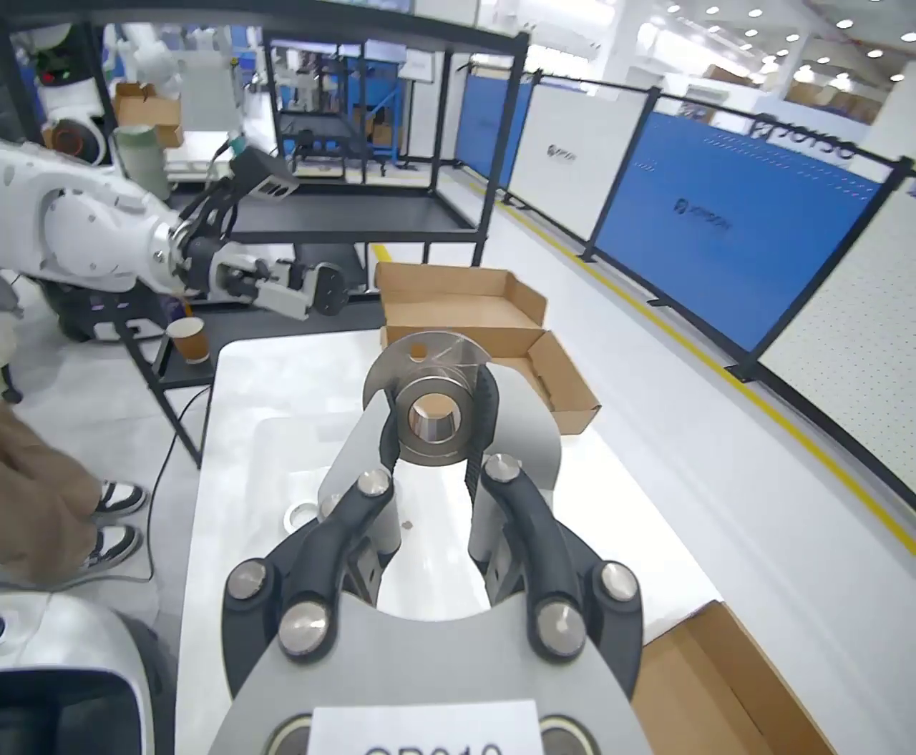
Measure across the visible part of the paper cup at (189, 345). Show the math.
True size ≈ 12.4 cm
Opposite edges: (182, 317), (195, 364)
Size in the image = √((195 − 182)² + (364 − 317)²) = 49 px
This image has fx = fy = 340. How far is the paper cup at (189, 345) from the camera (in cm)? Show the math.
Depth = focal length × true size ÷ size in the image = 340 × 12.4 ÷ 49 = 86.0 cm
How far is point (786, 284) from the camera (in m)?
1.57
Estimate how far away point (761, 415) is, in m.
1.54
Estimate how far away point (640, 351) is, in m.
1.84
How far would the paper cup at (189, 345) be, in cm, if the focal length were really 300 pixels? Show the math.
Depth = focal length × true size ÷ size in the image = 300 × 12.4 ÷ 49 = 75.9 cm
